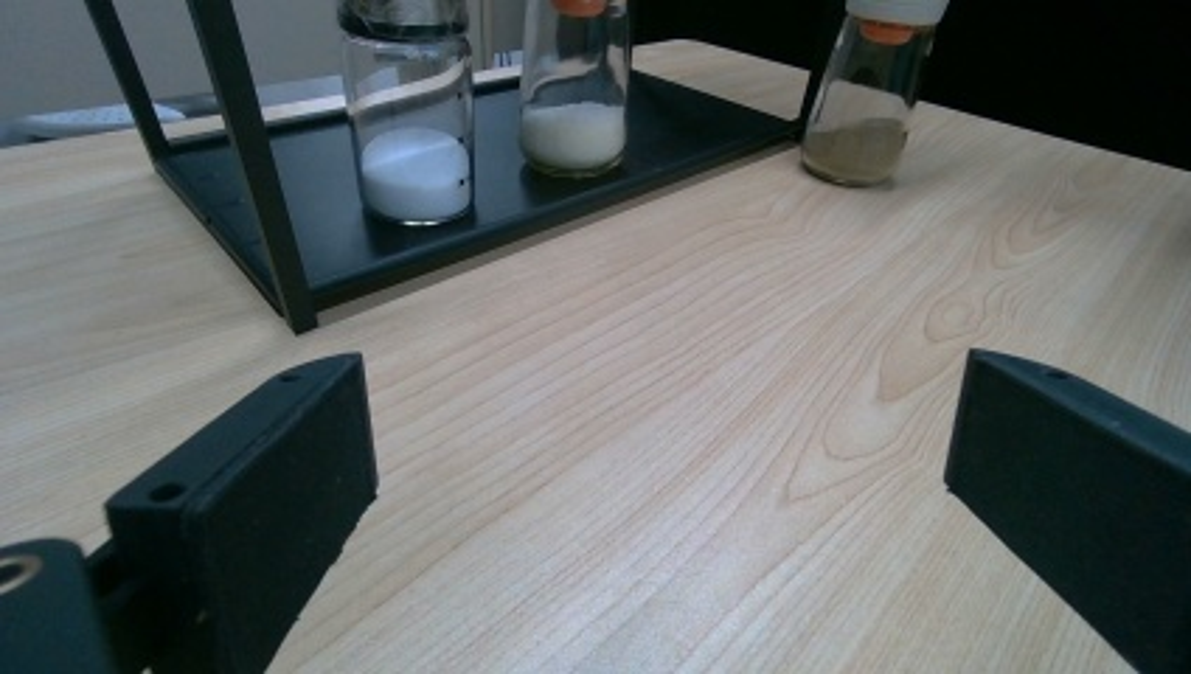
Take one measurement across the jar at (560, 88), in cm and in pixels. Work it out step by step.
Actual span ≈ 6.3 cm
Endpoints: (521, 88), (627, 88)
Span in the image = 627 - 521 = 106 px
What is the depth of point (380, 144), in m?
0.29
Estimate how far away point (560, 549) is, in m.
0.17
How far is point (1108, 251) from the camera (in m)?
0.36
